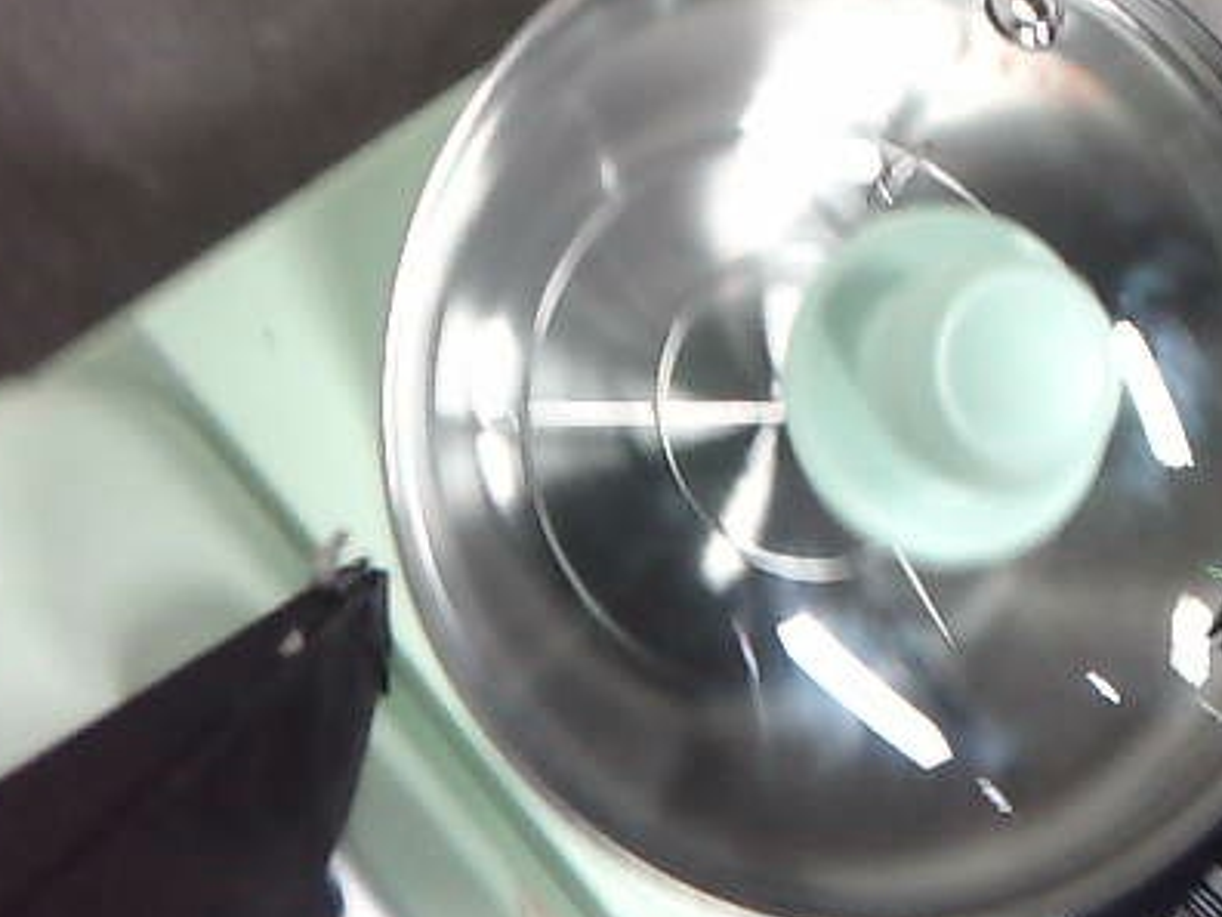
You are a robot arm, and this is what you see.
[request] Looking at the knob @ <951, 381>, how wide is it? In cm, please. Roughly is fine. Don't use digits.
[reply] Five centimetres.
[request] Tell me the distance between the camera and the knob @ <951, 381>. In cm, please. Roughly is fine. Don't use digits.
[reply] Seventeen centimetres.
